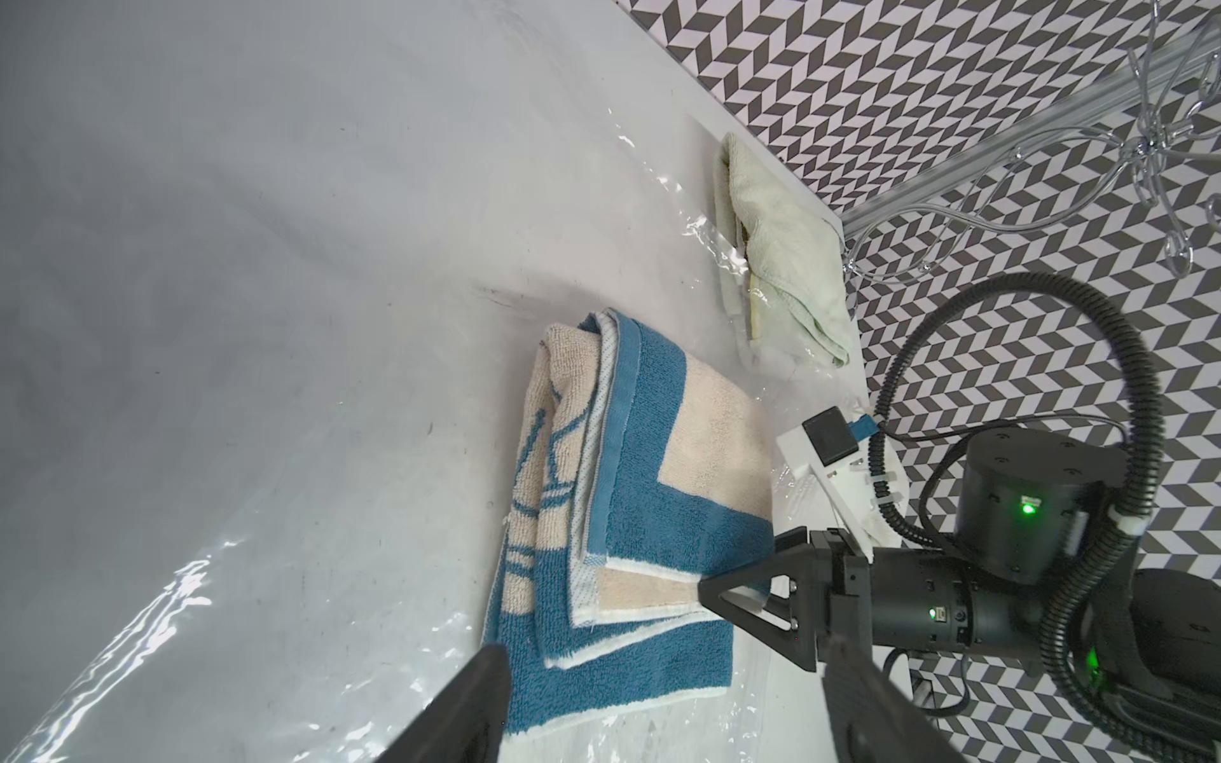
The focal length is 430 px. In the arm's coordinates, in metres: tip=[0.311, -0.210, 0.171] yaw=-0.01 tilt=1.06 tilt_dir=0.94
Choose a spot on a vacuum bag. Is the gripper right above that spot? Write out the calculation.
Vacuum bag: pixel (132, 627)
Going straight down, the gripper lands at: (389, 587)
Offset right in the image ~ -0.079 m
Offset up in the image ~ -0.007 m
Image right, in the arm's axes = (cos(yaw), sin(yaw)) = (cos(-0.01), sin(-0.01)) = (1.000, -0.010)
Image up, in the arm's axes = (-sin(yaw), cos(yaw)) = (0.010, 1.000)
Move = offset right * image right + offset up * image up = -0.079 * (1.000, -0.010) + (-0.007) * (0.010, 1.000) = (-0.079, -0.006) m
New position = tip + move = (0.311, -0.210) + (-0.079, -0.006) = (0.232, -0.216) m
Distance to move = sqrt((-0.079)**2 + (-0.006)**2) = 0.079 m
Lined up (within 0.02 m)? 0.079 >= 0.02, so no
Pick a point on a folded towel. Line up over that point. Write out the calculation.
Folded towel: pixel (627, 495)
Going straight down, the gripper lands at: (389, 587)
Offset right in the image ~ 0.093 m
Offset up in the image ~ 0.040 m
Image right, in the arm's axes = (cos(yaw), sin(yaw)) = (cos(-0.01), sin(-0.01)) = (1.000, -0.010)
Image up, in the arm's axes = (-sin(yaw), cos(yaw)) = (0.010, 1.000)
Move = offset right * image right + offset up * image up = 0.093 * (1.000, -0.010) + 0.040 * (0.010, 1.000) = (0.093, 0.039) m
New position = tip + move = (0.311, -0.210) + (0.093, 0.039) = (0.404, -0.171) m
Distance to move = sqrt(0.093**2 + 0.039**2) = 0.101 m
Lined up already (within 0.02 m)? 0.101 >= 0.02, so no
